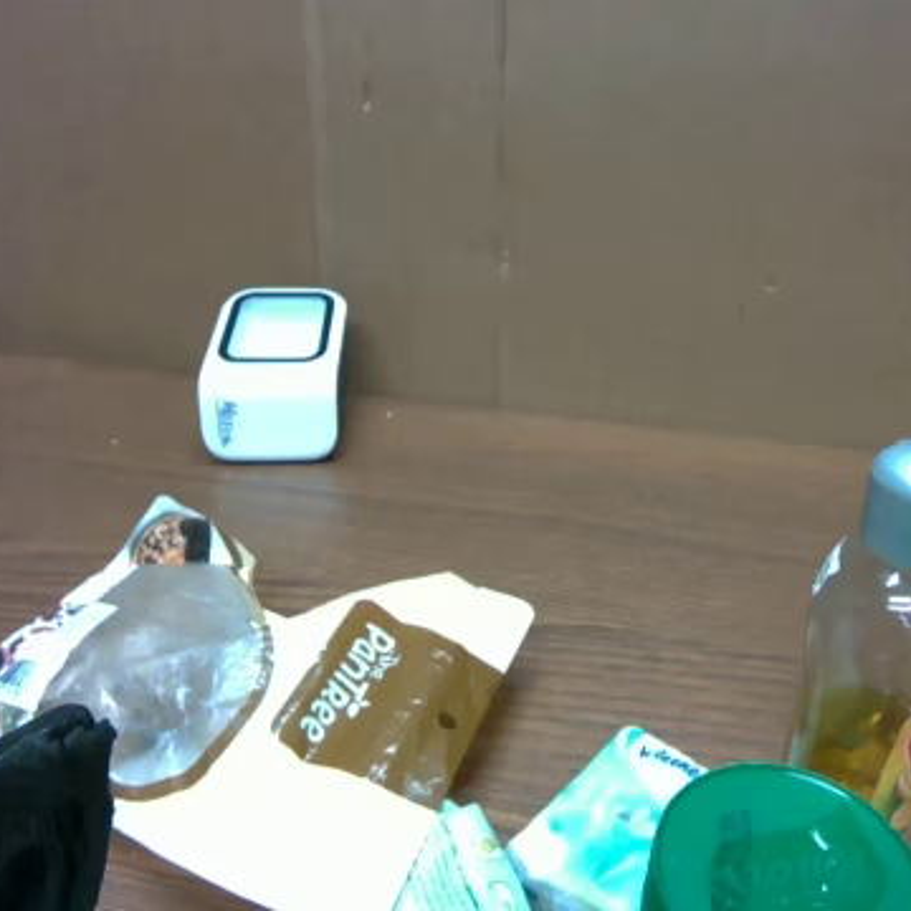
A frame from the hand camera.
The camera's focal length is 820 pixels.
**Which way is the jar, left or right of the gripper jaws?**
Right

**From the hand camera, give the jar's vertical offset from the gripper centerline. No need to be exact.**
10 cm down

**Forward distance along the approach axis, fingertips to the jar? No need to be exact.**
7 cm

